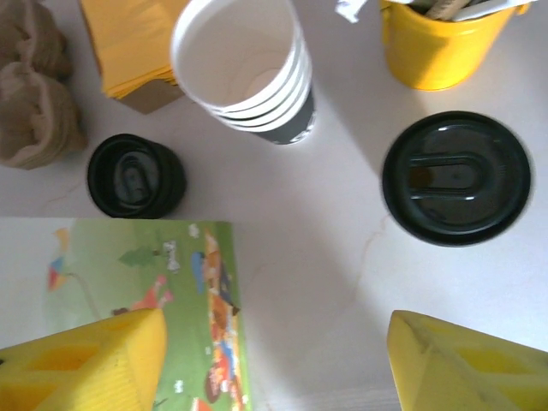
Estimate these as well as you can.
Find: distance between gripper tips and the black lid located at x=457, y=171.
Estimated at 16.9 cm.

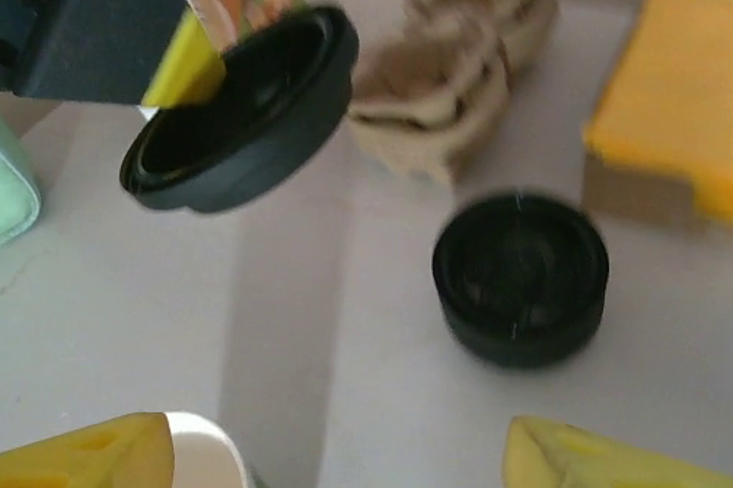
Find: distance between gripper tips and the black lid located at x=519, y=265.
Estimated at 24.8 cm.

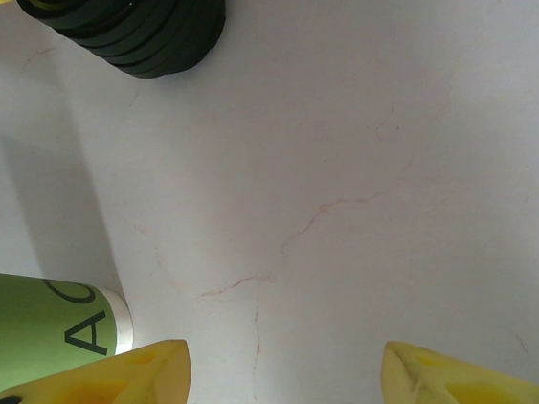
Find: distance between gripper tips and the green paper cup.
Estimated at 13.6 cm.

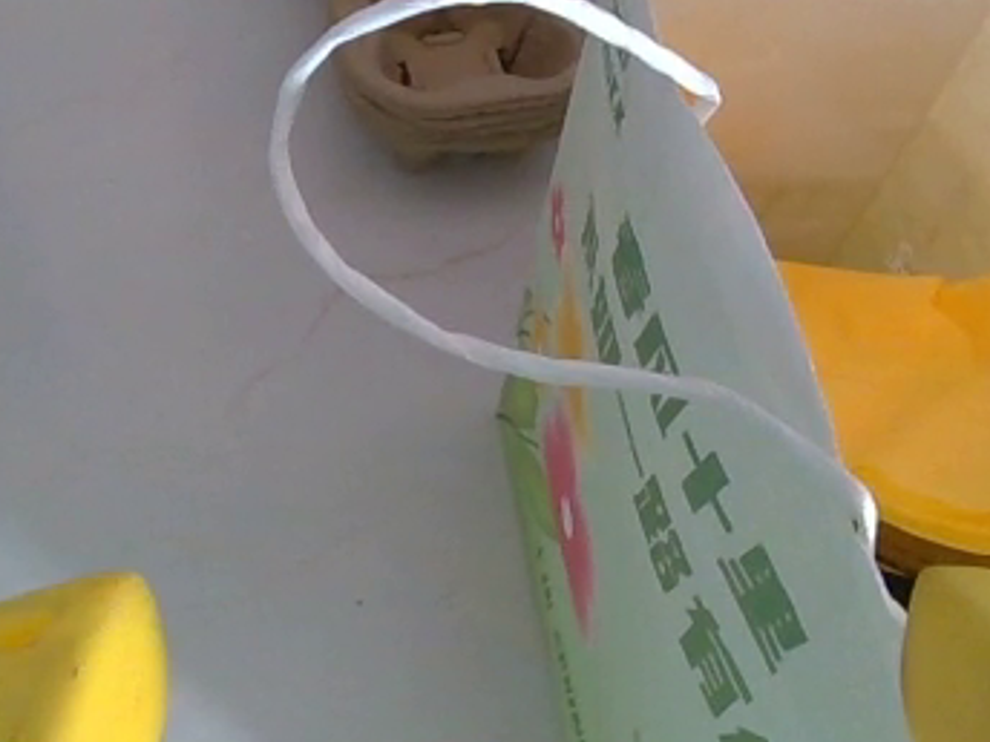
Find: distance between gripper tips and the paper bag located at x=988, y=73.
Estimated at 24.5 cm.

